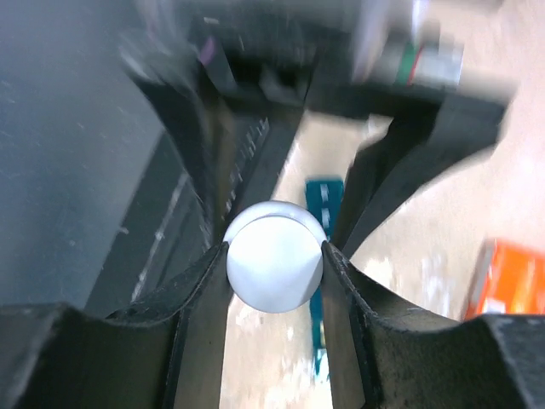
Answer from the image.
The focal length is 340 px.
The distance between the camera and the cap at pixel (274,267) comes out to 13.2 centimetres.
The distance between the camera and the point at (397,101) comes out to 10.9 centimetres.
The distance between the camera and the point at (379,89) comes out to 10.3 centimetres.
